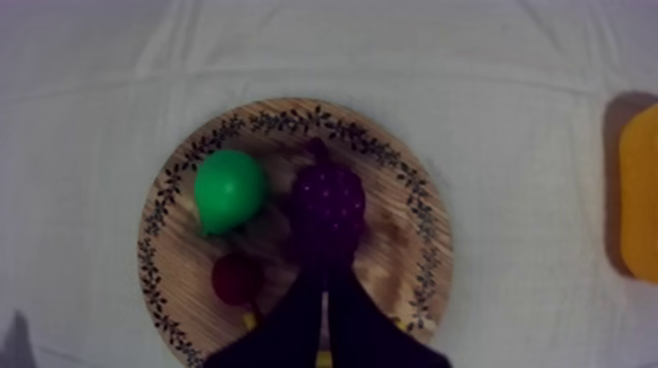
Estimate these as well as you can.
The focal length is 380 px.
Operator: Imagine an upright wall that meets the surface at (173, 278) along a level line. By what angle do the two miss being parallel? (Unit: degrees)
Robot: 84
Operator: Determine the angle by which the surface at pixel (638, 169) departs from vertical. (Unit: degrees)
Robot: 11
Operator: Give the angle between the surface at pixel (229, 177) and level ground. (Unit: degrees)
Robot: 16
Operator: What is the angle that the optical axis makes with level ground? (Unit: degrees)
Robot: 85
